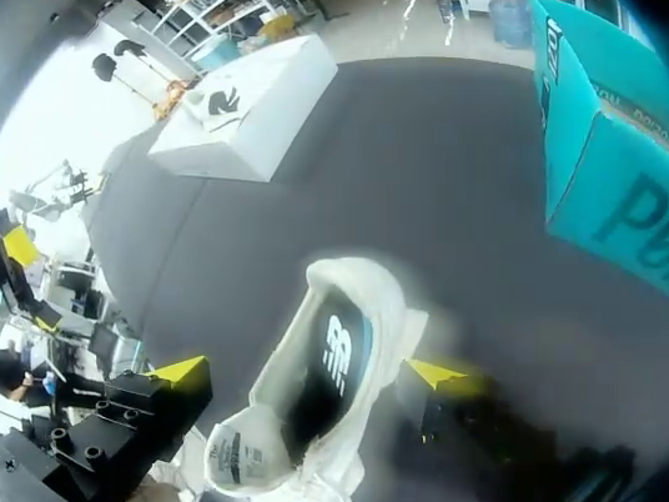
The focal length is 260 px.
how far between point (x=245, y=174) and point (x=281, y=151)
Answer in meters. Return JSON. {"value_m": 0.067}
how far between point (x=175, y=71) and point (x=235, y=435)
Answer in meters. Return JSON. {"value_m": 5.219}
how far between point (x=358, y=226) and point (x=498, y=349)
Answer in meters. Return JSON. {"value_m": 0.195}
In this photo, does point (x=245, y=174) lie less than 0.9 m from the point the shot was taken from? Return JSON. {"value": true}
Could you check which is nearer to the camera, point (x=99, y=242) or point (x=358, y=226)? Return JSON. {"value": "point (x=358, y=226)"}
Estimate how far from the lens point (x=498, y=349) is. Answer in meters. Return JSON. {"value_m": 0.190}
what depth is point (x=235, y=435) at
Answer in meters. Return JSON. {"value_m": 0.116}
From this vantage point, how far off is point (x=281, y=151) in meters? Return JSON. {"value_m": 0.390}
